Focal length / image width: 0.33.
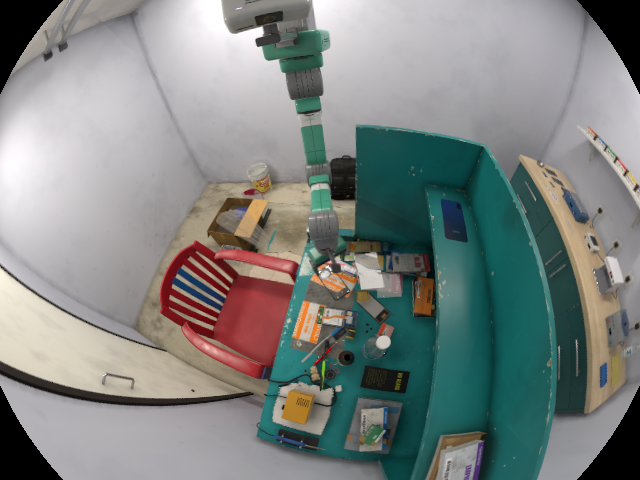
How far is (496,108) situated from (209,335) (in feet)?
8.886

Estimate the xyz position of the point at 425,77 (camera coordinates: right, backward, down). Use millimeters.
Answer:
(798, -1129, -1229)

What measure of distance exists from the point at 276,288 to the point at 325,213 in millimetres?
853

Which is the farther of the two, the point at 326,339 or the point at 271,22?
the point at 326,339

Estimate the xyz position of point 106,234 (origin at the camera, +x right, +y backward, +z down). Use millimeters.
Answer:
(-1955, -1233, -50)

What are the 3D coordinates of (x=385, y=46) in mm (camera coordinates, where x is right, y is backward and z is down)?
(468, -1013, -1383)

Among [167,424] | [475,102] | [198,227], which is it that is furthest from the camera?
[198,227]

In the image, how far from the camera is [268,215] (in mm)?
2129

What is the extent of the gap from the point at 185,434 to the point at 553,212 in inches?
81.50

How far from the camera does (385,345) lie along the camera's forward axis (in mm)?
478

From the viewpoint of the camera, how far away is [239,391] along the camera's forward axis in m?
1.149

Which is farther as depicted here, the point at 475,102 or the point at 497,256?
the point at 475,102

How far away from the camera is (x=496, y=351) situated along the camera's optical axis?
1.005 ft

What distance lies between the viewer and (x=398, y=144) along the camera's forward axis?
1.749 ft

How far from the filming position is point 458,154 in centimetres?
49.6

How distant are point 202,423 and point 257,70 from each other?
2256 millimetres

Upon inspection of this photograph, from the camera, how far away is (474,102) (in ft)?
3.723

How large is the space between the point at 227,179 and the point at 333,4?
2328 millimetres

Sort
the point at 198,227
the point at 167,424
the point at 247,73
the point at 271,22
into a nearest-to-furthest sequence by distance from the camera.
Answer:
the point at 271,22, the point at 167,424, the point at 247,73, the point at 198,227

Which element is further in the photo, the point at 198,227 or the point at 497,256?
the point at 198,227

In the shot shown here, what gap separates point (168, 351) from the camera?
4.579ft

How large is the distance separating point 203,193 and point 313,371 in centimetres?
270.1

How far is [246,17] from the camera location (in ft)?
0.746
